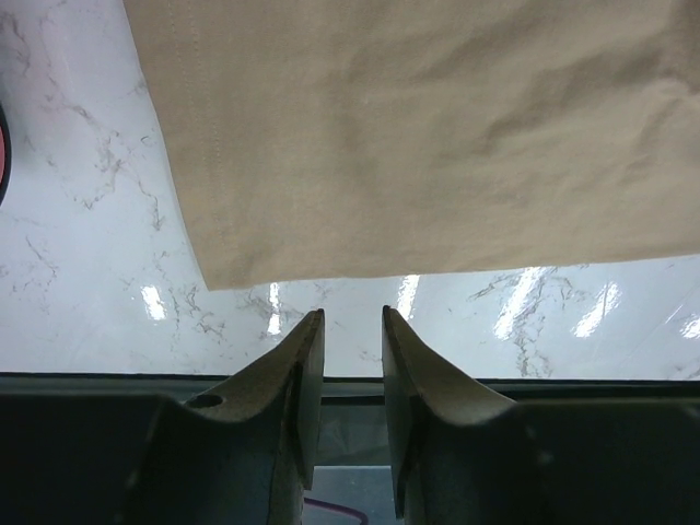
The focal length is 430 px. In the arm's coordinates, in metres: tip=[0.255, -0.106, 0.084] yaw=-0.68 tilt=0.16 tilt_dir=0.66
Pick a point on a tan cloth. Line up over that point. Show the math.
Tan cloth: at (351, 137)
Spot straight below the gripper: (346, 198)
Error right in the picture ≈ 0.003 m
Error up in the picture ≈ 0.032 m
Picture right, in the arm's axes = (cos(yaw), sin(yaw)) = (cos(-0.68), sin(-0.68)) = (0.778, -0.629)
Picture up, in the arm's axes = (-sin(yaw), cos(yaw)) = (0.629, 0.778)
Move = error right * picture right + error up * picture up = 0.003 * (0.778, -0.629) + 0.032 * (0.629, 0.778) = (0.022, 0.023) m
Target = tip + move = (0.255, -0.106) + (0.022, 0.023) = (0.277, -0.083) m
Distance to move = sqrt(0.022^2 + 0.023^2) = 0.032 m
Already lined up (within 0.02 m)? 0.032 >= 0.02, so no
